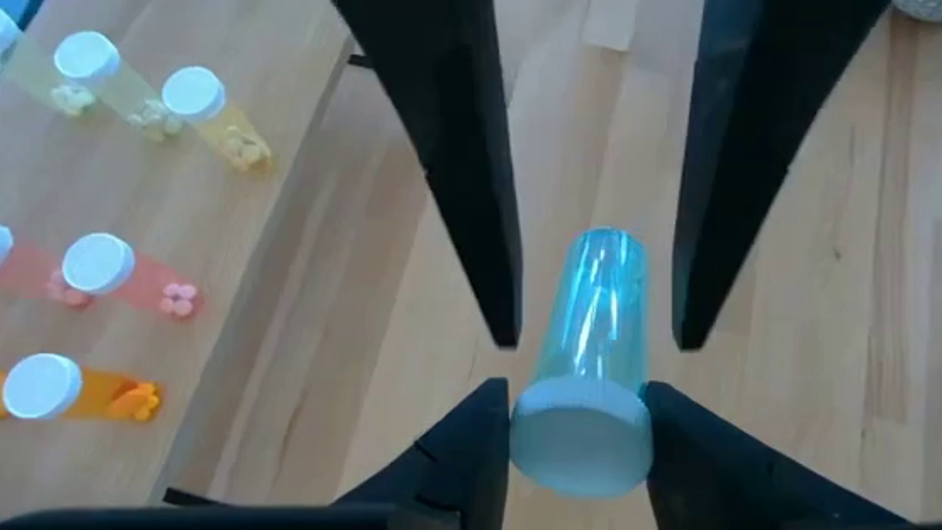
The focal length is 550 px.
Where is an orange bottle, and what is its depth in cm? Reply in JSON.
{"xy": [48, 389], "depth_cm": 22.3}
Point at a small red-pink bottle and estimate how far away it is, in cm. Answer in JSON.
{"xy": [106, 270], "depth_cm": 23.8}
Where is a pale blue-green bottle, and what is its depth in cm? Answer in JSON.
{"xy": [581, 418], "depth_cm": 9.6}
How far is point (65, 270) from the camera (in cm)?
23.6
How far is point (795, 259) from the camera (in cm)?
45.6
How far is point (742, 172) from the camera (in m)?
0.086
